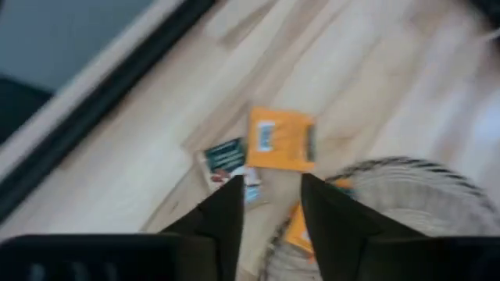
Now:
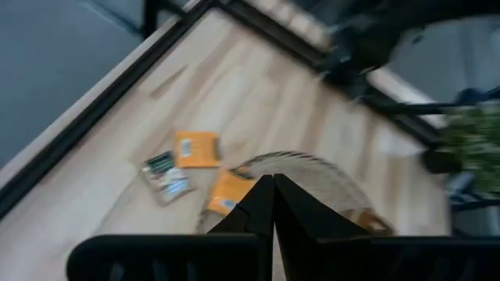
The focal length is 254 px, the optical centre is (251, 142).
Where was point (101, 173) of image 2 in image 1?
[141, 162]
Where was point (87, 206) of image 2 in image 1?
[120, 209]
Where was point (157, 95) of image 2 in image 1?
[232, 41]
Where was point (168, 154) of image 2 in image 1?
[237, 142]
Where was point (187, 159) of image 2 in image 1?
[264, 156]
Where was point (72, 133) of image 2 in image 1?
[103, 96]
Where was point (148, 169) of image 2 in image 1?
[206, 161]
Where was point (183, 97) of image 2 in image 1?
[270, 49]
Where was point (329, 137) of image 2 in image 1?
[483, 142]
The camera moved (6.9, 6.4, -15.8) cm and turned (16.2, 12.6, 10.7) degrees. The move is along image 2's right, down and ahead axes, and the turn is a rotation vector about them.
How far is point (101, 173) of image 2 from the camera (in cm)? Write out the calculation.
In image 1: (141, 162)
Lens distortion: small
Corrected for the turn = (141, 162) rotated by (-16.2, -12.6, -10.7) degrees = (68, 278)
Parallax in y = 278 - 173 = 105 px
Pixels from centre = 278 - 142 = 136 px
Depth = (focal length * move down - pixels from centre * move ahead) / parallax = (254 * 6.4 - 136 * (-15.8)) / 105 = (1625.6 - (-2148.8)) / 105 = 3774.4 / 105 = 35.9 cm
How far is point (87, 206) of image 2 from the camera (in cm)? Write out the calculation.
In image 1: (120, 209)
Lens distortion: small
Corrected for the turn = (120, 209) rotated by (-16.2, -12.6, -10.7) degrees = (38, 354)
Parallax in y = 354 - 206 = 148 px
Pixels from centre = 354 - 142 = 212 px
Depth = (focal length * move down - pixels from centre * move ahead) / parallax = (254 * 6.4 - 212 * (-15.8)) / 148 = (1625.6 - (-3349.6)) / 148 = 4975.2 / 148 = 33.6 cm
